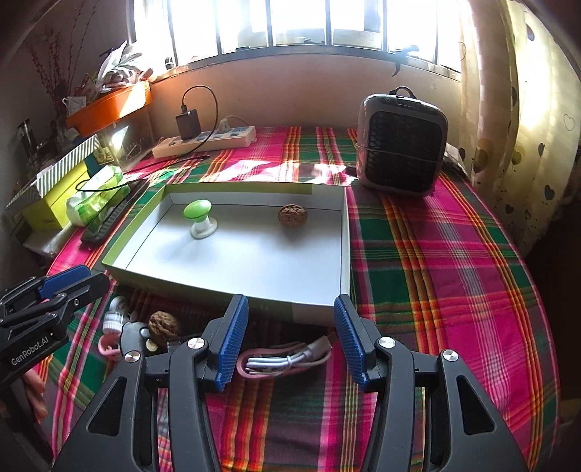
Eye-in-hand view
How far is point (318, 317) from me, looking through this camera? ~15.2 cm
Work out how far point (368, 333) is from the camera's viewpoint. ~8.3 cm
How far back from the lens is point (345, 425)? ~11.0 cm
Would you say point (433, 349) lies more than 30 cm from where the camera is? no
